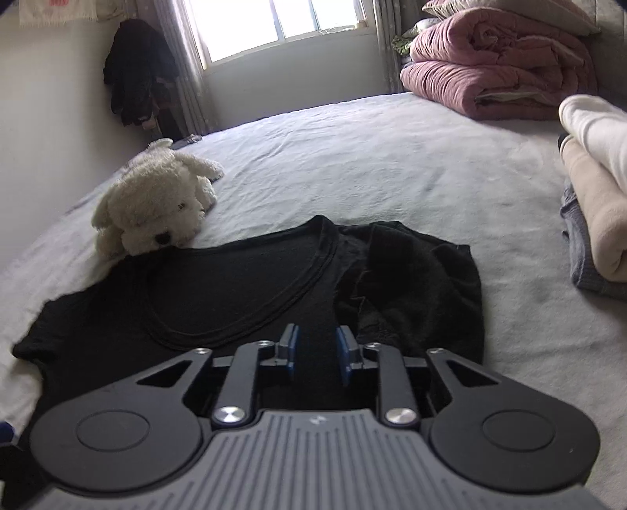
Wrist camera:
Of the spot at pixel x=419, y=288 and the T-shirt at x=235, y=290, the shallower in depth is the spot at pixel x=419, y=288.
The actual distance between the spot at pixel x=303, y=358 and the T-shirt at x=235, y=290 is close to 9.6 cm.
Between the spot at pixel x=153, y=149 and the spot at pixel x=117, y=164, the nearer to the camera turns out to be the spot at pixel x=153, y=149.
